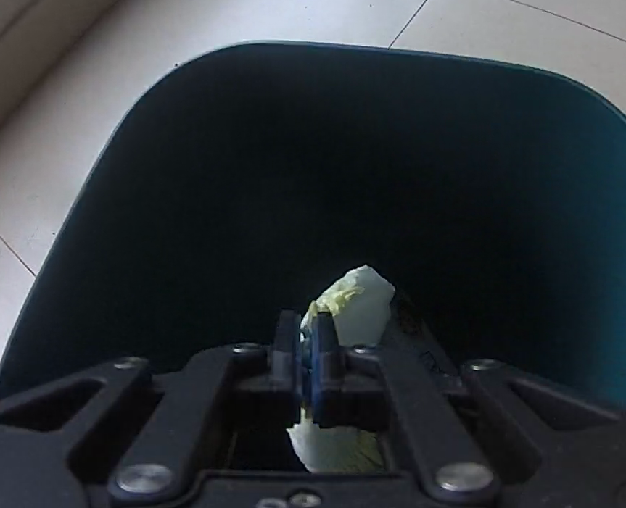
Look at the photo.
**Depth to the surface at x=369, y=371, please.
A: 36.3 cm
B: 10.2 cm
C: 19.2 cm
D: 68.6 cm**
B

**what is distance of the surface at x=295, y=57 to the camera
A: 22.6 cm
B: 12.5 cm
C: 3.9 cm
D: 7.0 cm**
A

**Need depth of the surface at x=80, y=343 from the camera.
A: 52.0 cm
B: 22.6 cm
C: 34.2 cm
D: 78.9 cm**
B

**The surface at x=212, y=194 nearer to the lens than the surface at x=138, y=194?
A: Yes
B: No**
B

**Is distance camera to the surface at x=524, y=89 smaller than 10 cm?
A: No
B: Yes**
A

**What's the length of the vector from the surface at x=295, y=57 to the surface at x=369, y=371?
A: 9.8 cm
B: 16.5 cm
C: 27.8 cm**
B

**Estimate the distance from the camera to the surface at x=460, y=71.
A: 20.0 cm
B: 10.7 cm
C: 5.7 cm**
A

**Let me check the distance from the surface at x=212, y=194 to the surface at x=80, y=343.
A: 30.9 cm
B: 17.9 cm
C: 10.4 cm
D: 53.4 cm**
C

